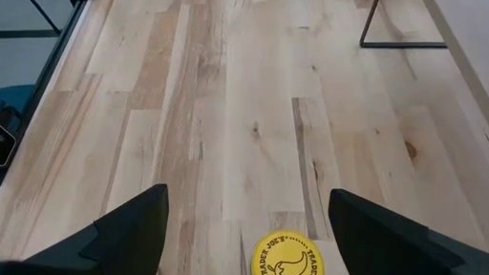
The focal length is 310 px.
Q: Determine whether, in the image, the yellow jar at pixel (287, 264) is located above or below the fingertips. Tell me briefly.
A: In the image, the yellow jar at pixel (287, 264) is below the fingertips.
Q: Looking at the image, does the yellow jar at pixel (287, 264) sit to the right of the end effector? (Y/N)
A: Y.
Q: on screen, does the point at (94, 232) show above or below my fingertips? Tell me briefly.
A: The point at (94, 232) appears below the fingertips in the photo.
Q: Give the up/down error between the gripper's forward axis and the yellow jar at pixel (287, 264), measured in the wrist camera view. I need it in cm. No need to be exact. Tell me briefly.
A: Around 9 centimetres down, I think.
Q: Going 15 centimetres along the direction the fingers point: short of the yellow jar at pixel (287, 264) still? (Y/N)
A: N.
